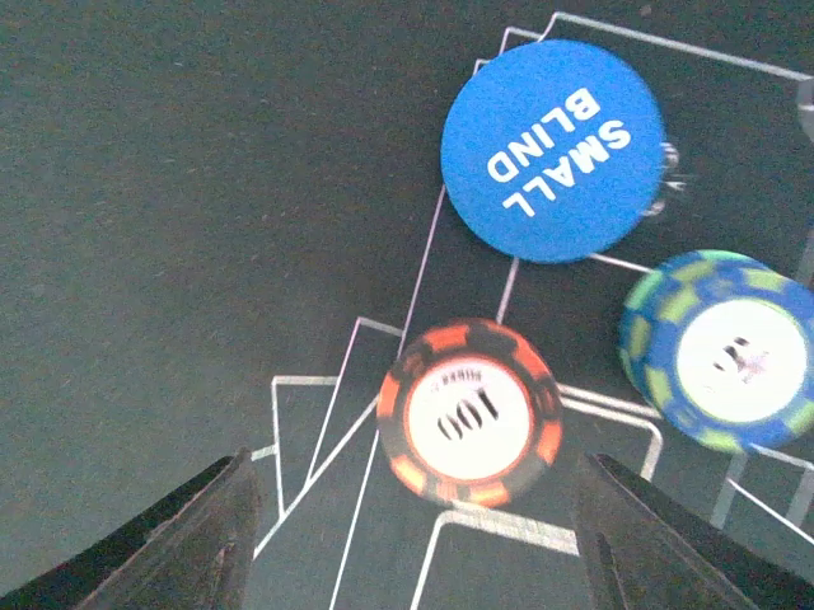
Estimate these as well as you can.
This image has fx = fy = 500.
**When the blue-green chip at [719, 350] is spotted before the blue SMALL BLIND disc during a straight side-to-side glance across the photo, toward which side, right or left, is the glance moving?
[1] left
[2] right**
[1]

**Is this statement false or true: the blue-green chip at [719, 350] is not to the left of the blue SMALL BLIND disc?
[1] true
[2] false**
[1]

